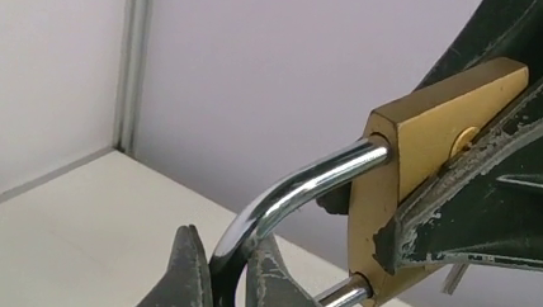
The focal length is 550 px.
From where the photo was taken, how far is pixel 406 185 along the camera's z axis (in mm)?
145

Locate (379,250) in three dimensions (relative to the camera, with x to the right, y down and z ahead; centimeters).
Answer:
(2.8, 2.6, 14.4)

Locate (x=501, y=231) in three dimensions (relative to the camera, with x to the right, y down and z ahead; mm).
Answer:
(65, 22, 157)

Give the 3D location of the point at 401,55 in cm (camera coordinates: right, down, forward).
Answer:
(16.8, -12.7, 72.3)

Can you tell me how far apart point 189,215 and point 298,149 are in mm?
194

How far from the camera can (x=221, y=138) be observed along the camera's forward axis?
90.9 centimetres

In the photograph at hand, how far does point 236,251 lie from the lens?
0.401 ft

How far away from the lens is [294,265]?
75.0cm

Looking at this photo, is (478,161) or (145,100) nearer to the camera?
(478,161)

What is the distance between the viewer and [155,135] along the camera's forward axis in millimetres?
966

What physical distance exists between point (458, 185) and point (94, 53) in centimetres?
71.3

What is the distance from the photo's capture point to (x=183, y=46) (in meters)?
0.892

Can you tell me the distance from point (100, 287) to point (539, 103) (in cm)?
57.9

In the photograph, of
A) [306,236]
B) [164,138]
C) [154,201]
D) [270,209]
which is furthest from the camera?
[164,138]

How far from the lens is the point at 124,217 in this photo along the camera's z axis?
0.757m

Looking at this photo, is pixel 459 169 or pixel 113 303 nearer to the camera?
pixel 459 169

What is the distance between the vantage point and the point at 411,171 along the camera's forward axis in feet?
0.474

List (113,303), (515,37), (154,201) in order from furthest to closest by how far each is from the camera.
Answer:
(154,201)
(113,303)
(515,37)

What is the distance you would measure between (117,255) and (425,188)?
0.602m

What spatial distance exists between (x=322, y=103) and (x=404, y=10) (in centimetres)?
17.0

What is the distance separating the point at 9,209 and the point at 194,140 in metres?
0.329

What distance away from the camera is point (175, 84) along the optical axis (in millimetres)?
923

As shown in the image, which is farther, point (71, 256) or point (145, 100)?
point (145, 100)
